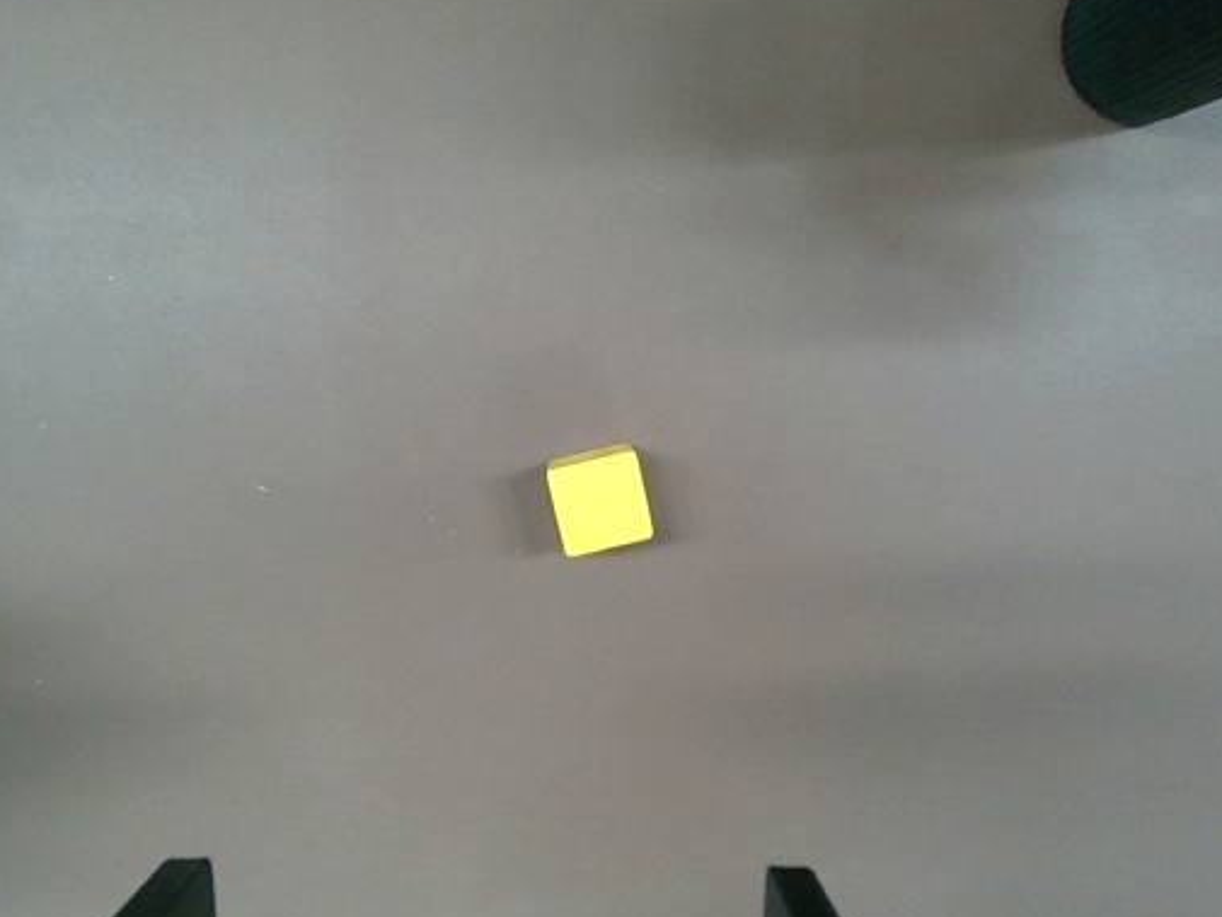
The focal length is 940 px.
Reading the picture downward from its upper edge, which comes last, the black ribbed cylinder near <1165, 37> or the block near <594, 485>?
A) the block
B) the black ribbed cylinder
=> A) the block
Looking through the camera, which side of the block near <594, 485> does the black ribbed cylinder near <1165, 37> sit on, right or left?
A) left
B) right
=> B) right
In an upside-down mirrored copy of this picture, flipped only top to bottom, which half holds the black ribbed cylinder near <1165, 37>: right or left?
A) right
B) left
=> A) right
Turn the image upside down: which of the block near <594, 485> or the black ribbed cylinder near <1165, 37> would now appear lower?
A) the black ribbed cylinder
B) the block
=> A) the black ribbed cylinder
